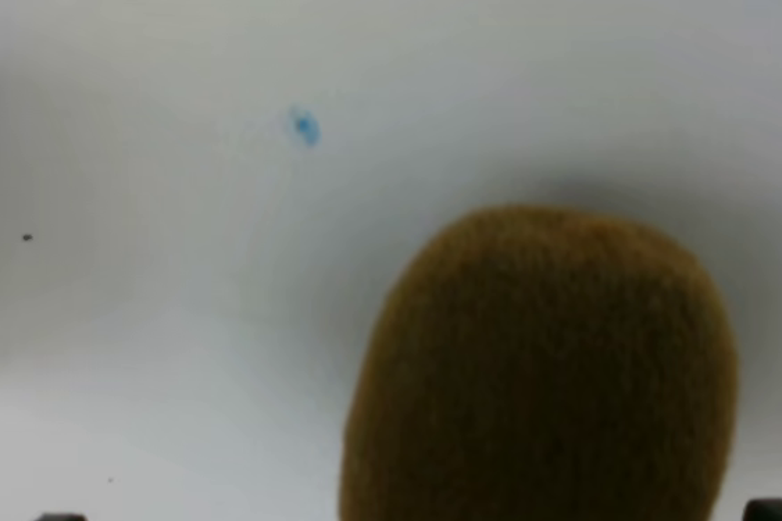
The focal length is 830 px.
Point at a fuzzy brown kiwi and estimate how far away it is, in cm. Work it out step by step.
Position in the image: (542, 423)
Opposite edges: (347, 423), (726, 458)
Size in pixels = √((726 − 347)² + (458 − 423)²) = 381 px
Physical size ≈ 5.3 cm
Distance from the camera = focal length × physical size ÷ size in pixels = 830 × 5.3 ÷ 381 = 11.5 cm
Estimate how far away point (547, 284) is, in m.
0.105
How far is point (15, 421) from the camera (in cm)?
17.7
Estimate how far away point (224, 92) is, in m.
0.147
